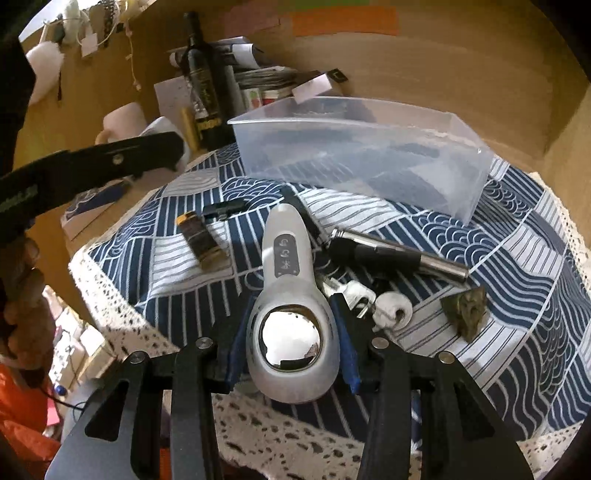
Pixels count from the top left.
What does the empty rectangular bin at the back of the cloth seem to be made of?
It seems to be made of translucent plastic.

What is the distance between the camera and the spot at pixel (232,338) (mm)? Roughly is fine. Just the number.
82

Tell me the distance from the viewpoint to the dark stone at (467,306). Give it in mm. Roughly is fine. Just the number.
92

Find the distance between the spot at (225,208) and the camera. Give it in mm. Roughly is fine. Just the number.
213

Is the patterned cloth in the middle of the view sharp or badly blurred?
Fairly sharp

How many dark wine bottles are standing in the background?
Just one

